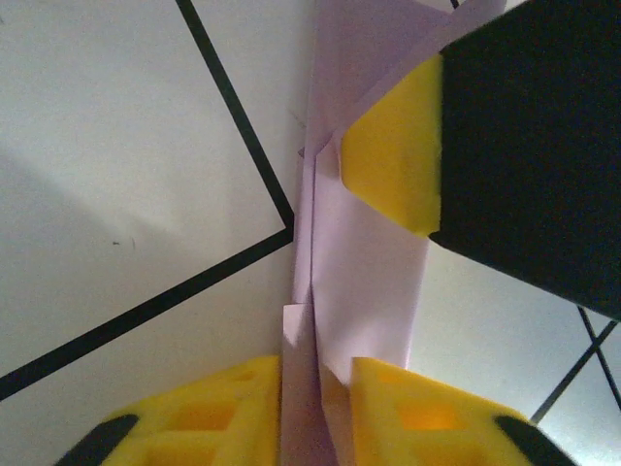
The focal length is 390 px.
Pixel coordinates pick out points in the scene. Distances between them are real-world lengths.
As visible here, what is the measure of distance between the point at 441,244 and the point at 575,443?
12.9cm

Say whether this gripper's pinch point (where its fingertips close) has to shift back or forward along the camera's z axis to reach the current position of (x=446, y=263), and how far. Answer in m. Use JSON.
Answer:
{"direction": "forward", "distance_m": 0.033}

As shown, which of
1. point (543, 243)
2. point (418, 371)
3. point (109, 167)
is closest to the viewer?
point (543, 243)

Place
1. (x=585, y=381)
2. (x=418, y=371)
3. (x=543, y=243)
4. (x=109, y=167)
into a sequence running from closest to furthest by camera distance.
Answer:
(x=543, y=243), (x=109, y=167), (x=418, y=371), (x=585, y=381)

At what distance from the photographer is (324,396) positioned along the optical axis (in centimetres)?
9.8

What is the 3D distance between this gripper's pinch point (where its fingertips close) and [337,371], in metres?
0.010

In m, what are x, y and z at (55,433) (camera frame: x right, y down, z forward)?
(-0.051, 0.040, 0.076)

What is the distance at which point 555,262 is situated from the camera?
63 mm

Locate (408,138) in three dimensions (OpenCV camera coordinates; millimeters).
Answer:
(20, -19, 77)

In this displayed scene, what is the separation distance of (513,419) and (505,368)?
0.080 m

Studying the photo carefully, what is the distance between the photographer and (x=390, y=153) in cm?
8.2

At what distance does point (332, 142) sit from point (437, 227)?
47mm

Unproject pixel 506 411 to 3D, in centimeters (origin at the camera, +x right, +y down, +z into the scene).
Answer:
(3.4, 3.1, 6.6)

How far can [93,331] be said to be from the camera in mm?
81

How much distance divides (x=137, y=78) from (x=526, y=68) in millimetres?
82

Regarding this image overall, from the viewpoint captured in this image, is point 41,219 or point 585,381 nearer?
point 41,219

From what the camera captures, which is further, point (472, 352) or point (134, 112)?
point (472, 352)

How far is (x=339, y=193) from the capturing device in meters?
0.109

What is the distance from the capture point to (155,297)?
0.285 feet

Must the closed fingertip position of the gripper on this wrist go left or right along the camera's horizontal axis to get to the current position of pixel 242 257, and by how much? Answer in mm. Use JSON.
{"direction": "left", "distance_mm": 18}

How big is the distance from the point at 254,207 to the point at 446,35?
0.098 m

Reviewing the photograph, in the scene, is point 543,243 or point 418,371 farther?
point 418,371

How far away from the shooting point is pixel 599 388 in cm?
15.6

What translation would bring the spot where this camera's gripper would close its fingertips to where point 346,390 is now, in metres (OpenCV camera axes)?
(0.009, 0.007, 0.007)

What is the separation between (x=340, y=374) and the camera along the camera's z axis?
0.335ft

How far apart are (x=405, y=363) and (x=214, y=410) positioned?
0.063 metres

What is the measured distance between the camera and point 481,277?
13.3 centimetres
